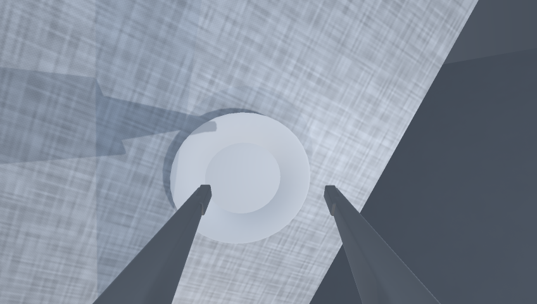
relative position of the point at (21, 29) wrt fingertips in gripper coords
(Unit: centimetres) No need to be exact.
23 cm left, then 10 cm up, then 11 cm forward

Could you tell me how far to the left or right the plate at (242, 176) is from the fingers? (Unit: centimetres) No need to be exact.
3 cm left

Of the point at (252, 160) and the point at (39, 180), which do my fingertips lie closer to?
The point at (252, 160)

Along the gripper's pointing direction, would the plate lie beyond a 17 cm advance?
No

